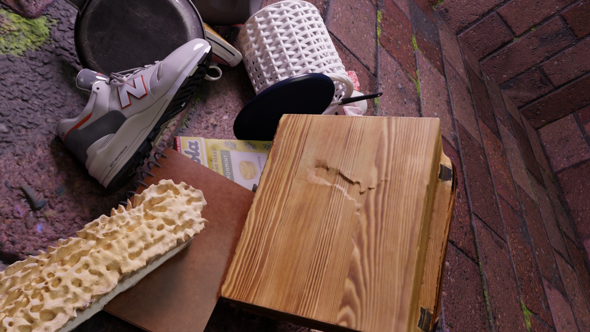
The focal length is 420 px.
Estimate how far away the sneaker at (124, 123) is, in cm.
56.0
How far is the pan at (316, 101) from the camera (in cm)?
80.2
